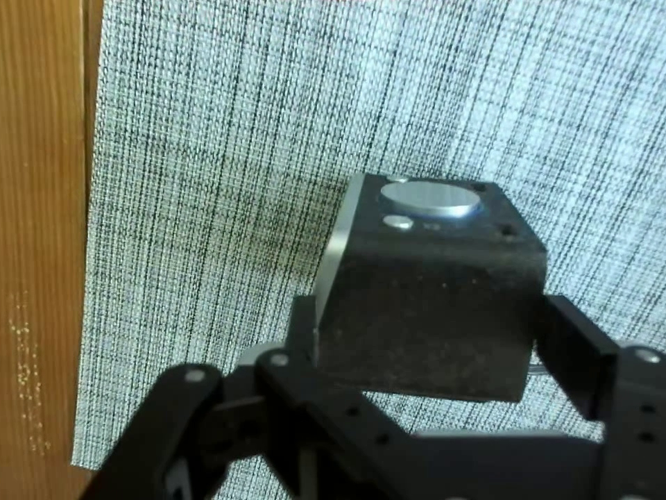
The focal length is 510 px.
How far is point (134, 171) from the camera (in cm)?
26.7
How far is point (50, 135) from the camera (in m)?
0.262
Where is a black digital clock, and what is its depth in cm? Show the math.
Location: (433, 298)
Edge pixels: (317, 274), (539, 298)
Apparent size = √((539 − 317)² + (298 − 274)²) = 223 px
Actual size ≈ 6.8 cm
Depth = focal length × actual size / apparent size = 510 × 6.8 / 223 = 15.6 cm
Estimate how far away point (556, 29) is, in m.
0.225
